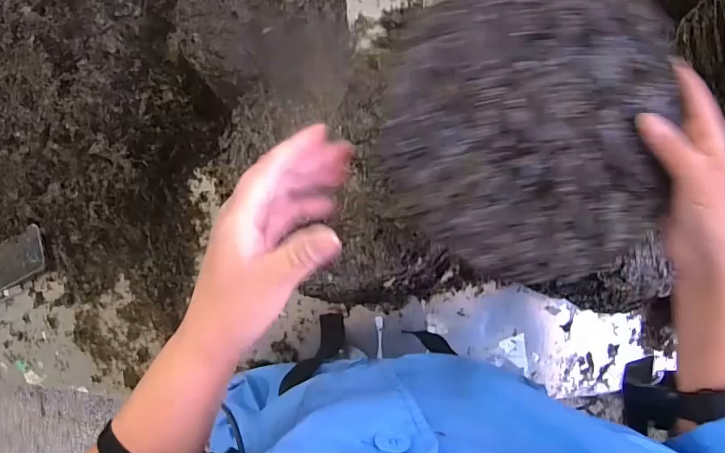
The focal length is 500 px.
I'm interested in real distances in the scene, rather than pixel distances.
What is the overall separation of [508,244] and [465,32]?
12.5cm

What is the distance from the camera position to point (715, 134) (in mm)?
260

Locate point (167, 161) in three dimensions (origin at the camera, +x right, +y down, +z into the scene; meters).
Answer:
(-0.270, -0.091, 0.651)

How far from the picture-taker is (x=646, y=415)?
310 millimetres

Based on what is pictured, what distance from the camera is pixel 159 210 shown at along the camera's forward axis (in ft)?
2.173

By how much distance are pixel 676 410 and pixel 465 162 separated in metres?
0.241

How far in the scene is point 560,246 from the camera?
0.285 metres

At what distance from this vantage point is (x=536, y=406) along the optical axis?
0.291 m

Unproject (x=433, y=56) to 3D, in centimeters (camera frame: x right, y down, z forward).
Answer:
(4.1, -9.5, 26.6)

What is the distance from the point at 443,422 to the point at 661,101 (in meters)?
0.242

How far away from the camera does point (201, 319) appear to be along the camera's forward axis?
0.894ft

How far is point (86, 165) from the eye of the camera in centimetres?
63.8

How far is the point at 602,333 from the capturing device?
0.631 m

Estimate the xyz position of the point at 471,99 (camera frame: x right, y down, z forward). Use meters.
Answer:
(0.063, -0.071, 0.271)

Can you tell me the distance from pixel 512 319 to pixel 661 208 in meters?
0.384

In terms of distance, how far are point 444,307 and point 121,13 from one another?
2.132 feet

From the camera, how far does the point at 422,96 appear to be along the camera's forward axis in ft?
0.889
